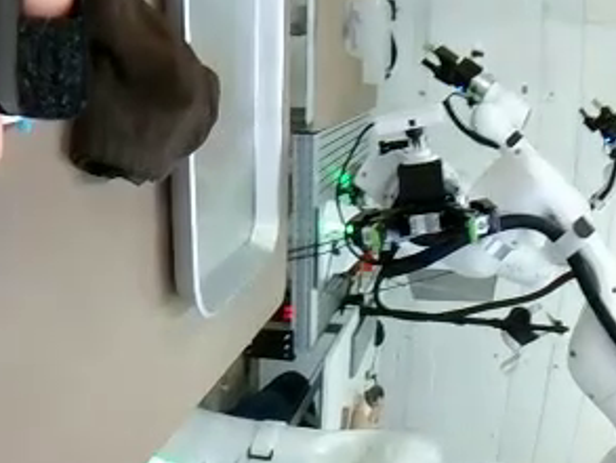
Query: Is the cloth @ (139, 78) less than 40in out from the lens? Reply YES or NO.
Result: YES
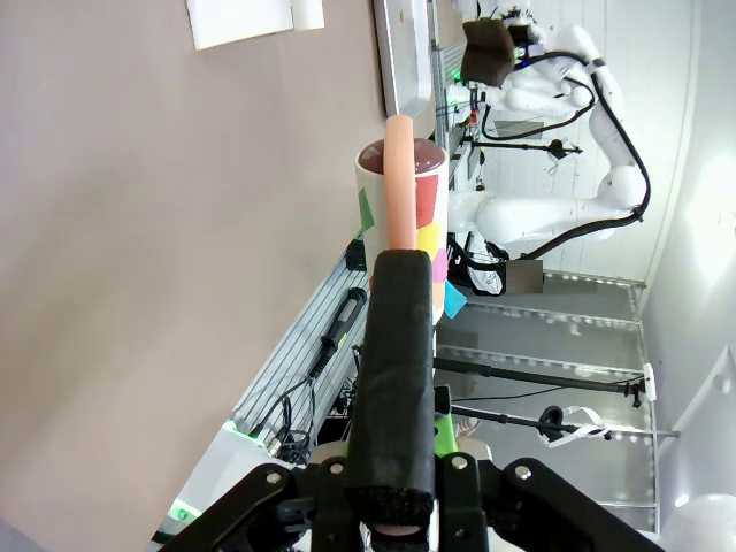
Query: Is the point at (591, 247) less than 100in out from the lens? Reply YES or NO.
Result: NO
